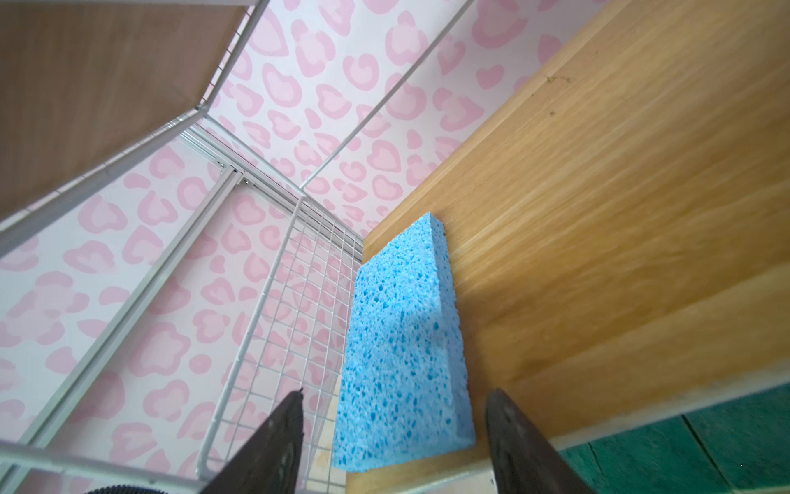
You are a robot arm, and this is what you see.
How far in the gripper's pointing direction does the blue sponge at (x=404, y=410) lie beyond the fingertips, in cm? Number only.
1.6
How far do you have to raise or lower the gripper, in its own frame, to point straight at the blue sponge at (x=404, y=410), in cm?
down by 2.5
